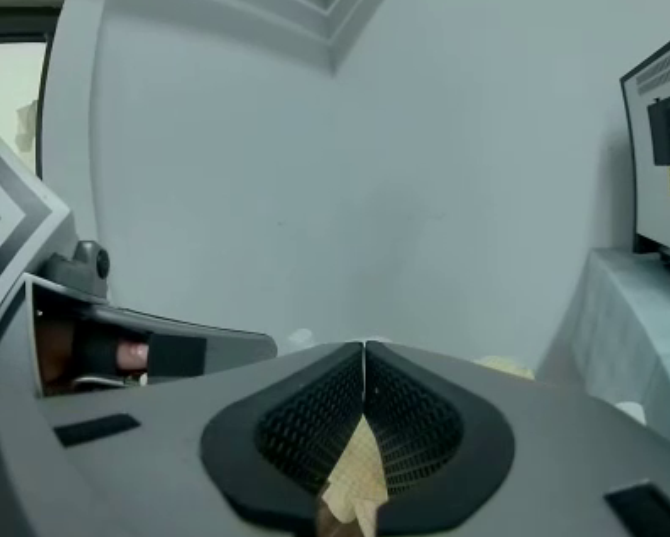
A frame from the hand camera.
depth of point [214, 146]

66.7 cm or so.

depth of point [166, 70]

52.0 cm or so.

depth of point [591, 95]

41.2 cm or so.

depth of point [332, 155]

101.4 cm or so.

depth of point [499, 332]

84.6 cm or so.

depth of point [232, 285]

76.3 cm or so.

